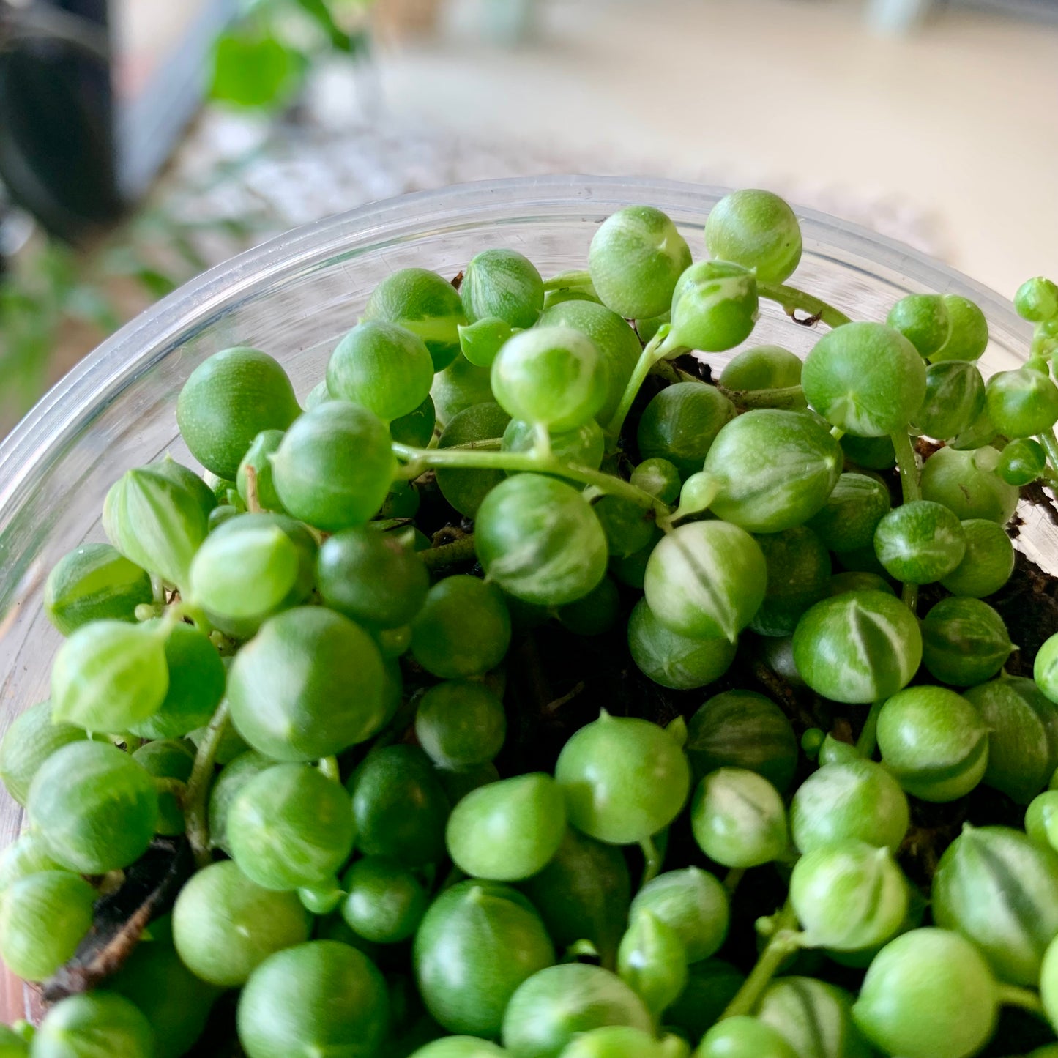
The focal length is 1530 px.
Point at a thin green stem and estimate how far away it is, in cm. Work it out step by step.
Position in the image: (528, 463)
Edges: (392, 446), (668, 508)
Size in the image = sqrt((668 - 392)**2 + (508 - 446)**2) = 283 px
Actual size ~ 1.9 cm
Depth = focal length * actual size / size in the image = 1530 * 1.9 / 283 = 10.3 cm
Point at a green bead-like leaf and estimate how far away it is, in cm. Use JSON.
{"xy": [154, 523], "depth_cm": 10.5}
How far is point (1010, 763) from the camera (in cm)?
11.1
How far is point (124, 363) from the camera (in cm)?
14.4
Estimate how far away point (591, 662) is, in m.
0.121
